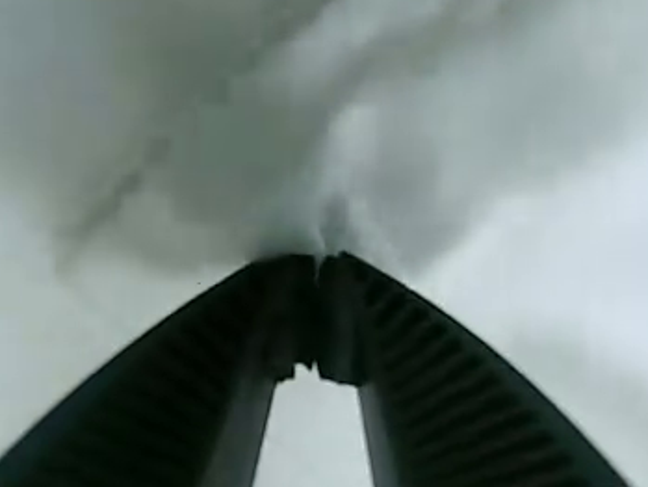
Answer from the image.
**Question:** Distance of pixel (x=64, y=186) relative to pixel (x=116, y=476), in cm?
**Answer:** Approx. 5.1 centimetres.

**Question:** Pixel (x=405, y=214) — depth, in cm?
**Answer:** Approx. 13.5 centimetres.

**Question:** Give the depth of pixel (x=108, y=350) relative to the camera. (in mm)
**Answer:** Approx. 144 millimetres.

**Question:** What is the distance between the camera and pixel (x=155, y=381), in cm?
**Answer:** Approx. 10.4 centimetres.

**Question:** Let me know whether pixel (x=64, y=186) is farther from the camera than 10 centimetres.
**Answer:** Yes.

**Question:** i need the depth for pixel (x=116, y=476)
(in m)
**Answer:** Approx. 0.090 metres.

